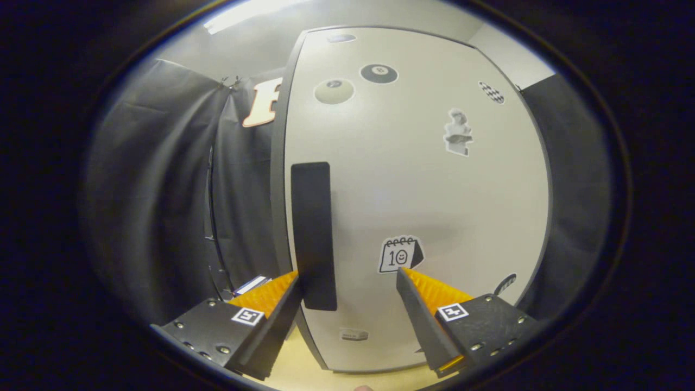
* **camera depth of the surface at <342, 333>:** 16.4 cm
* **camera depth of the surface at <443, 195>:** 14.8 cm
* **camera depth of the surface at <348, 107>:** 15.2 cm
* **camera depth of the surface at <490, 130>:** 14.2 cm
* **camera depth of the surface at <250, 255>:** 64.5 cm
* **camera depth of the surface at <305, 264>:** 12.3 cm
